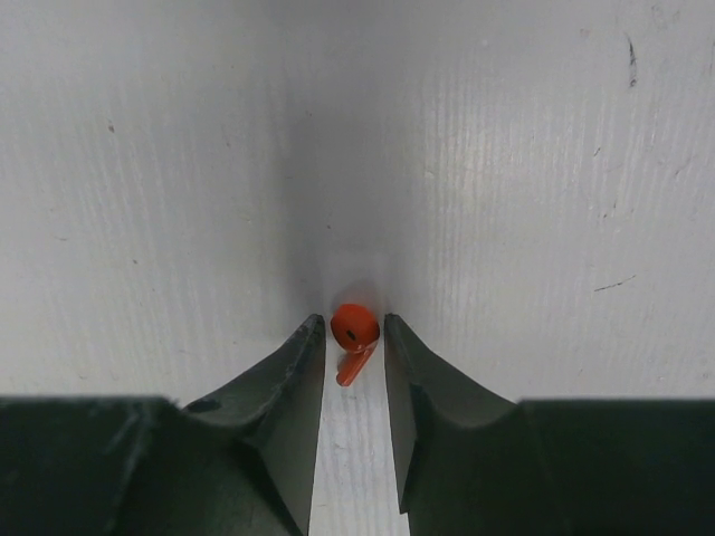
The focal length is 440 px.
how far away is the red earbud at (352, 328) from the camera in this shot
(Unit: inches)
5.7in.
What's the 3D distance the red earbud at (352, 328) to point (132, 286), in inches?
3.0in.
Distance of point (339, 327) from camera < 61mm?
No.
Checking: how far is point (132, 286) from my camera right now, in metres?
0.146m.
